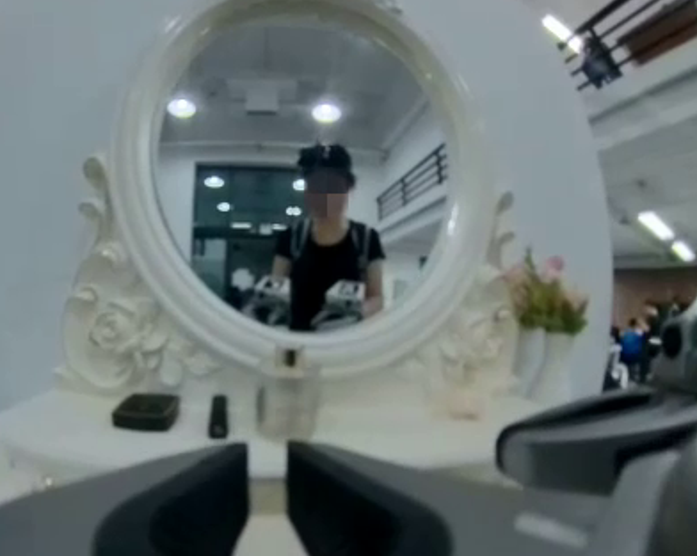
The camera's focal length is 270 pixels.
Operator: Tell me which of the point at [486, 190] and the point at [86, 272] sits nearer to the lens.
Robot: The point at [86, 272]
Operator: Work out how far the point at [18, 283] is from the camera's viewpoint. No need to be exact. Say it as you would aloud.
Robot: Eight inches
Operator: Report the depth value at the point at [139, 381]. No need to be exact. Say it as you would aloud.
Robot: Ten inches
